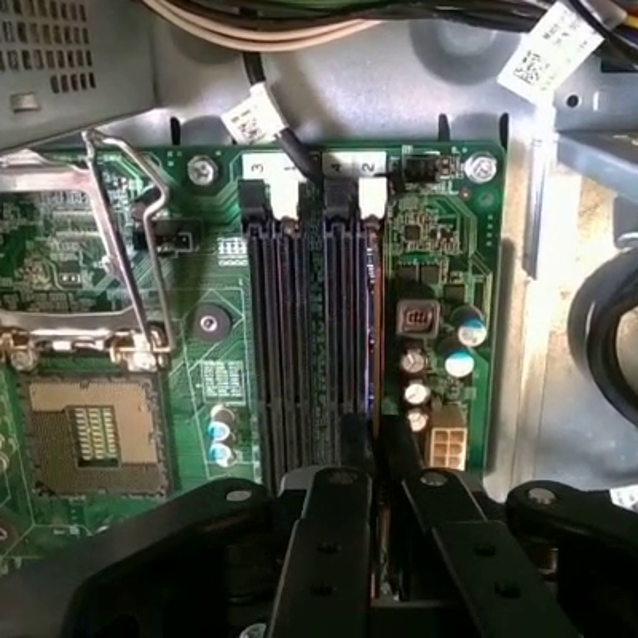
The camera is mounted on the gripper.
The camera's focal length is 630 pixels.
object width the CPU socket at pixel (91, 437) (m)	0.040
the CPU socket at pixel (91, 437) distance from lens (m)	0.191
